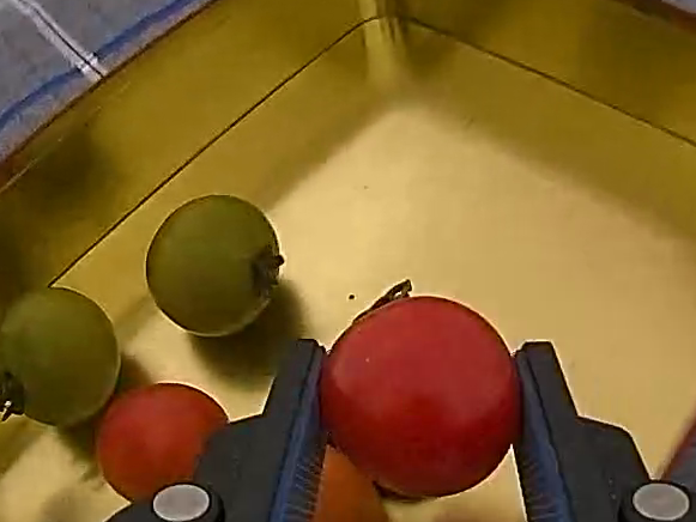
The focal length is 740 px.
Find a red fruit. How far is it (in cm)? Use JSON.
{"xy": [418, 380], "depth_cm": 9.9}
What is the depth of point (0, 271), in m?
0.192
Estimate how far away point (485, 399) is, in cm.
9.8
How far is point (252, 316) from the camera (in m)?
0.181
